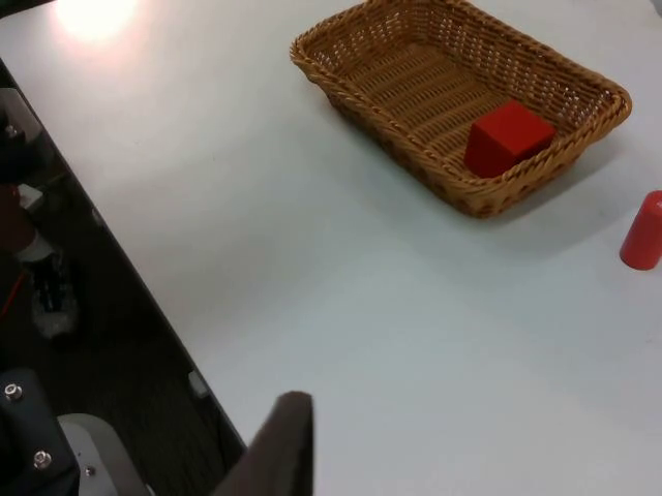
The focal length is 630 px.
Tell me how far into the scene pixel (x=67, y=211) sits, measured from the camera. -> Its depth is about 167.8 cm.
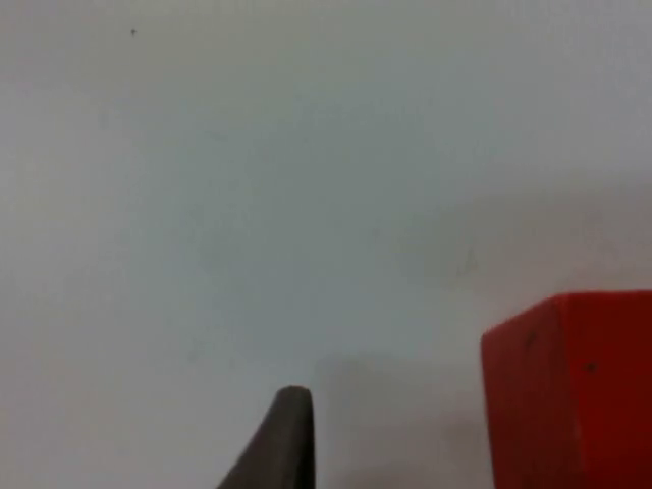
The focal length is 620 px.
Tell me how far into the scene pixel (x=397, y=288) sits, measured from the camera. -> Its depth is about 15.5 cm.
